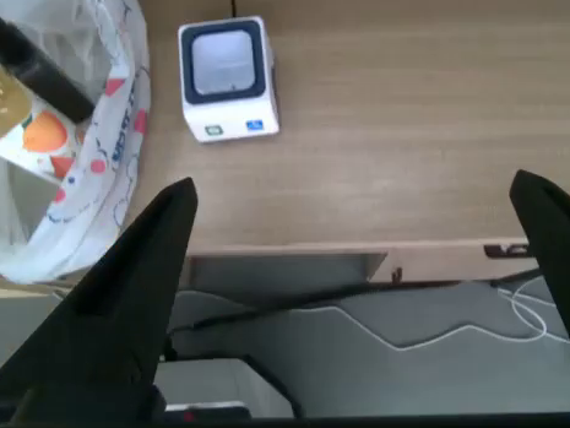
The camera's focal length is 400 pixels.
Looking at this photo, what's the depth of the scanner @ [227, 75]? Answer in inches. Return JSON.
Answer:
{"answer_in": 16.3}
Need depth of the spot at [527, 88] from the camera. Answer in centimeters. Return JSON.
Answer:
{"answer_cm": 42.8}
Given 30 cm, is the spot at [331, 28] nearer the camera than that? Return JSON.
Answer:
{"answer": false}
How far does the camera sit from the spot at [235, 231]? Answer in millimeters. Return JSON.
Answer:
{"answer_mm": 426}
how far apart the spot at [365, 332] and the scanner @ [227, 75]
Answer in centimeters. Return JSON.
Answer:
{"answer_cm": 83.3}
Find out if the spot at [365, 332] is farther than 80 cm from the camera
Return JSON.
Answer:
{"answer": true}
